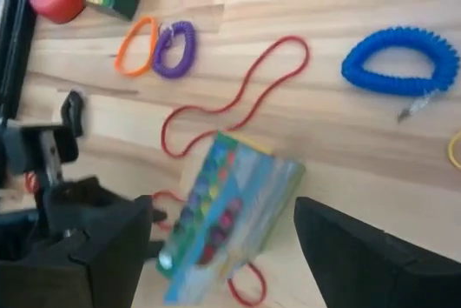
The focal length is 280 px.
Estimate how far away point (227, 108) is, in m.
0.234
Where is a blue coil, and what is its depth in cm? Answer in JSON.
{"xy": [415, 38], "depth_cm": 16.1}
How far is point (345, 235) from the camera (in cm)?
7.5
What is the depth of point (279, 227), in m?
0.201
